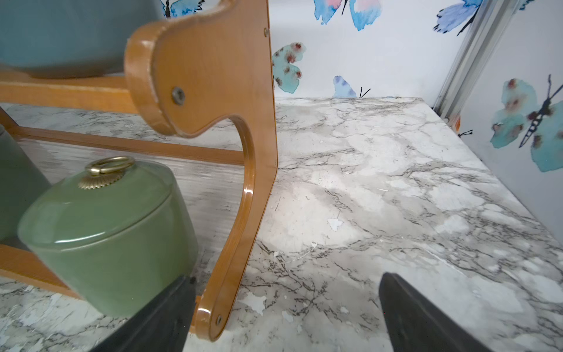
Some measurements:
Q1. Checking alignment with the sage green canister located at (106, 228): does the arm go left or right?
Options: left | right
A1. left

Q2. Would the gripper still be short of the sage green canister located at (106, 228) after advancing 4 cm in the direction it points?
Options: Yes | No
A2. No

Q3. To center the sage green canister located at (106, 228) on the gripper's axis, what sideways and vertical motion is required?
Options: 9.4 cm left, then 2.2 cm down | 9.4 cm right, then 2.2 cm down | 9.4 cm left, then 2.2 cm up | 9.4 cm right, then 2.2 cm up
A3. 9.4 cm left, then 2.2 cm up

